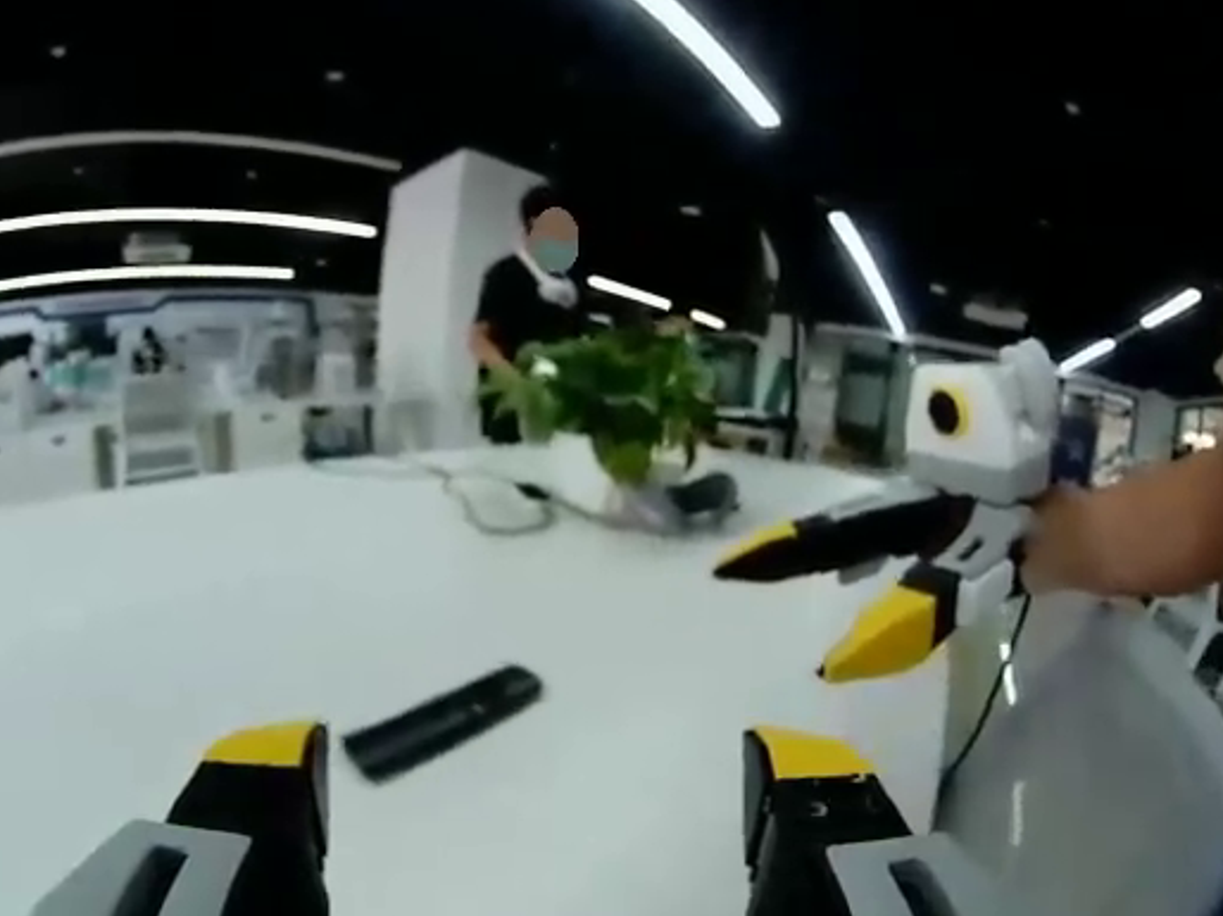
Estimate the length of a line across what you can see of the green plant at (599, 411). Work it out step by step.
Real span ≈ 28.2 cm
Endpoints: (524, 425), (709, 392)
Span in the image = √((709 - 524)² + (425 - 392)²) = 188 px
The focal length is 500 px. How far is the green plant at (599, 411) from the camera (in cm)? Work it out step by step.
Distance from the camera = focal length × real span / span in the image = 500 × 28.2 / 188 = 75.0 cm
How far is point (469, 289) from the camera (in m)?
2.972
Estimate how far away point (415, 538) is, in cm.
64.9
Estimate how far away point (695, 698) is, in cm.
34.5
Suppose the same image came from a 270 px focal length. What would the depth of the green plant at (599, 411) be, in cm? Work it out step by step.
Distance from the camera = focal length × real span / span in the image = 270 × 28.2 / 188 = 40.5 cm
